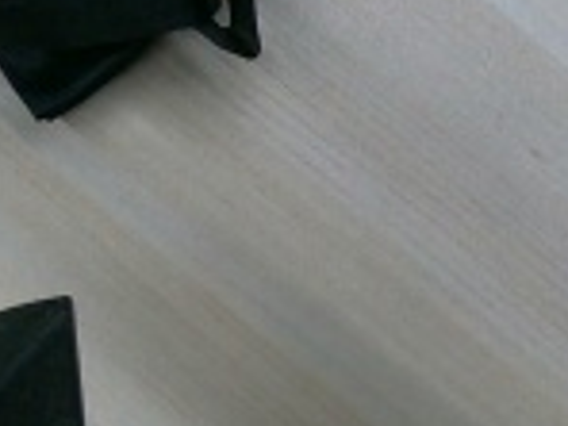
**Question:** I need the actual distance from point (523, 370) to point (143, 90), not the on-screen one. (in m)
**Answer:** 0.092 metres.

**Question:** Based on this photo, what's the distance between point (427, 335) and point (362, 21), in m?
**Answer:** 0.064 metres.

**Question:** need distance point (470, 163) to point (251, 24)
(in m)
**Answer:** 0.050 metres.

